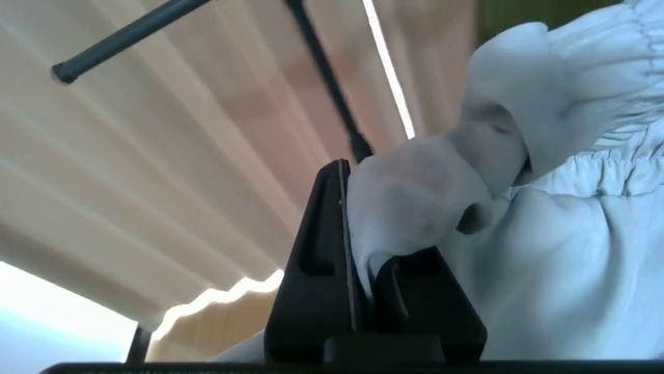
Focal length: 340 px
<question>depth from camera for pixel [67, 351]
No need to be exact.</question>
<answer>It's about 1235 millimetres away.</answer>
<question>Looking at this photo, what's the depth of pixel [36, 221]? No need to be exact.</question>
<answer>Roughly 959 millimetres.</answer>
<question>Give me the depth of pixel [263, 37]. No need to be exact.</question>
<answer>Looks like 621 millimetres.</answer>
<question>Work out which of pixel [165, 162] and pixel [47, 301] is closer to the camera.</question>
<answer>That's pixel [165, 162].</answer>
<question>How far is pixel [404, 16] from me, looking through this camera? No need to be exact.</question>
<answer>It's about 608 millimetres away.</answer>
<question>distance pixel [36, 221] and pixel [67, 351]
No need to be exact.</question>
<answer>Approximately 595 millimetres.</answer>
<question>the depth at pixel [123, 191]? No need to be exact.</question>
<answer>It's about 892 millimetres away.</answer>
